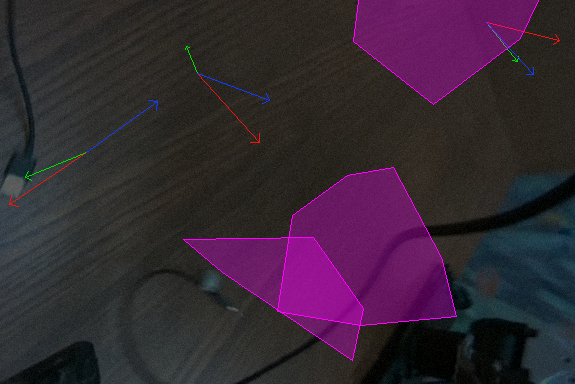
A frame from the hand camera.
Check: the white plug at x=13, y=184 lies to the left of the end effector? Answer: yes
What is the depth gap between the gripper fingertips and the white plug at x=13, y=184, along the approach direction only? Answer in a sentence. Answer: Along where the gripper points, the separation between its tips and the white plug at x=13, y=184 is 19.6 cm.
